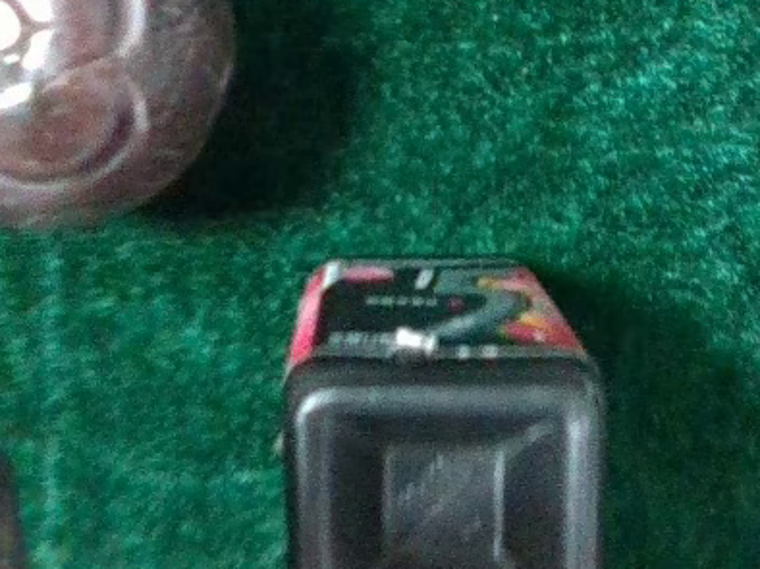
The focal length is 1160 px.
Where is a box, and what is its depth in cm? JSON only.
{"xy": [446, 492], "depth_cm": 14.2}
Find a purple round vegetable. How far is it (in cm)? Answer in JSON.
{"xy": [18, 20], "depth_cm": 15.4}
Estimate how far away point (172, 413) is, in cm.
21.8
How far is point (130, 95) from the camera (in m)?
0.16
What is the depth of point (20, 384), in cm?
21.6
